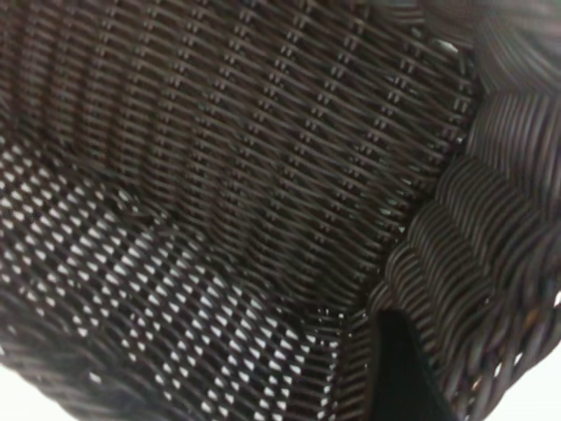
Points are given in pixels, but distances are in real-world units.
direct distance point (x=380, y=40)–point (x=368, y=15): 1.1 cm
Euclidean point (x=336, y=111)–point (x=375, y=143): 2.1 cm
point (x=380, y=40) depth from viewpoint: 20.9 cm
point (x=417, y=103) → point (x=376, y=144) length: 2.3 cm
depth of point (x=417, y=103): 21.1 cm
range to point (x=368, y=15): 20.8 cm
